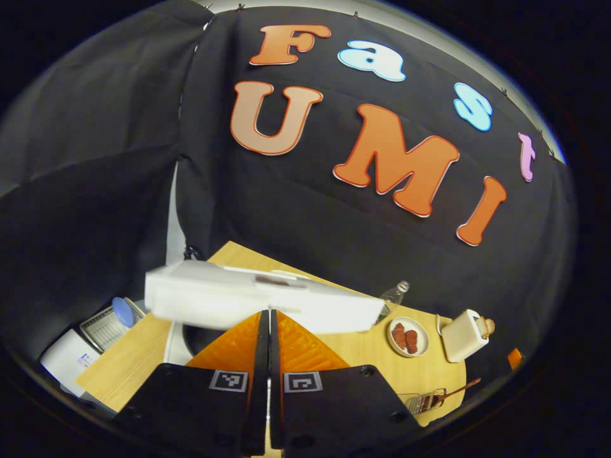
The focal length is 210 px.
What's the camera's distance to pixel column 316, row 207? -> 26.9 inches.
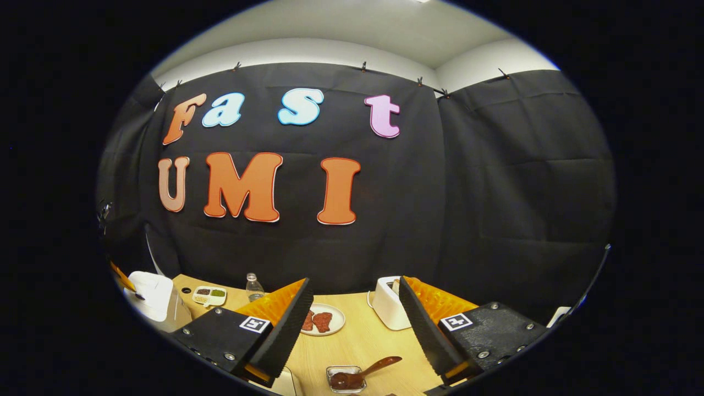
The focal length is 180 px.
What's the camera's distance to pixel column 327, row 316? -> 19.1 inches.
